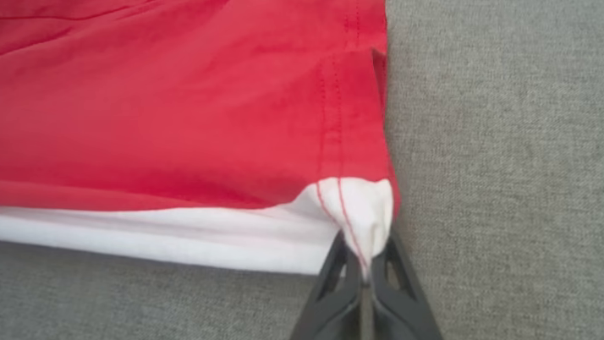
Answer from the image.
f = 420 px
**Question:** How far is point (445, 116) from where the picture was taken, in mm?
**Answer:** 162 mm, roughly.

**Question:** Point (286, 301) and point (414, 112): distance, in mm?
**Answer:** Straight line: 90 mm.

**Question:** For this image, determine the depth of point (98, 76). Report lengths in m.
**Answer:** Around 0.222 m.

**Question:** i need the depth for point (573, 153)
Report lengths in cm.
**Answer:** That's 13.5 cm.

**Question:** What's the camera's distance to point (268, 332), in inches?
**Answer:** 5.1 in from the camera.

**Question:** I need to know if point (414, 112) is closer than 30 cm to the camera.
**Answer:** Yep

